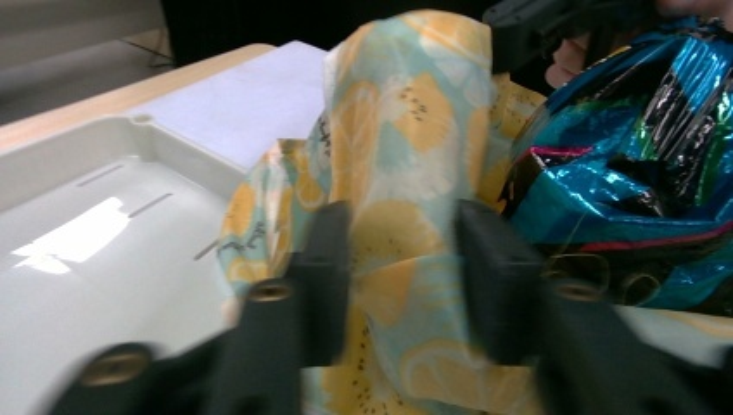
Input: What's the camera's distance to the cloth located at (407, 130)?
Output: 97 millimetres or so.
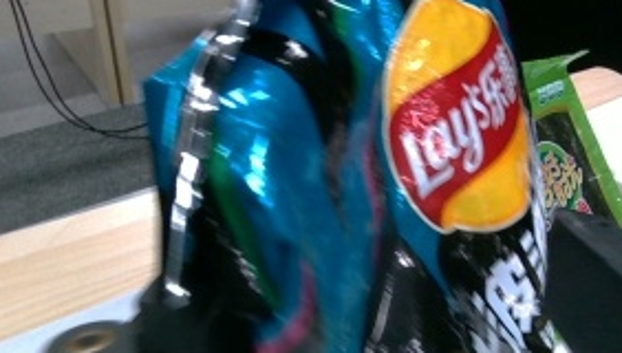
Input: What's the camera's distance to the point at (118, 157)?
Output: 1339 millimetres or so.
